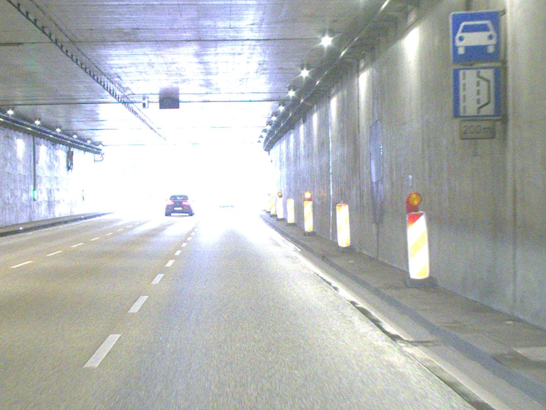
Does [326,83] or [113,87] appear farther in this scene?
[113,87]

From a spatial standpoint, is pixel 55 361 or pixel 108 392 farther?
pixel 55 361

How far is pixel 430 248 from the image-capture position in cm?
2182

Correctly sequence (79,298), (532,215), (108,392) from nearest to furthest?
(108,392)
(532,215)
(79,298)

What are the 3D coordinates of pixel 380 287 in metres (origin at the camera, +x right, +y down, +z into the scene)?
(1.73, 1.31, 23.32)

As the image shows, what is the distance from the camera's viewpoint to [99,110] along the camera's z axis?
203 ft

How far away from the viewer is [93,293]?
2280cm

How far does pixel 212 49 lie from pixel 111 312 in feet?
58.7

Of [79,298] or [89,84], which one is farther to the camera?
[89,84]

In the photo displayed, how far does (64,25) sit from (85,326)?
47.7ft

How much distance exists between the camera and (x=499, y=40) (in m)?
16.5

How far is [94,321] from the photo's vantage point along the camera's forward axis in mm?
17749

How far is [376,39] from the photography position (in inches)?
1166

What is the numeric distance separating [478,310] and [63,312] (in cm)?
550

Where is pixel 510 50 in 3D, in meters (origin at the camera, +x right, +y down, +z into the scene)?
(2.68, -1.73, 16.41)

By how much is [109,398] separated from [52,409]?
0.56 m

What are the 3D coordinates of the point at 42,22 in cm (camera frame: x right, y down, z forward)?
(-479, -377, 3001)

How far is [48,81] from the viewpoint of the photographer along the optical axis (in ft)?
148

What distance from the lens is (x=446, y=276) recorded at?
73.2 feet

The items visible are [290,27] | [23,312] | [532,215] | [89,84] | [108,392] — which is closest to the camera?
[108,392]

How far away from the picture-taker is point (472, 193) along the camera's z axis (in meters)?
20.0

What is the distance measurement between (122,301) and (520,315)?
6602mm

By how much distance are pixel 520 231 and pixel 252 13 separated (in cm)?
1346
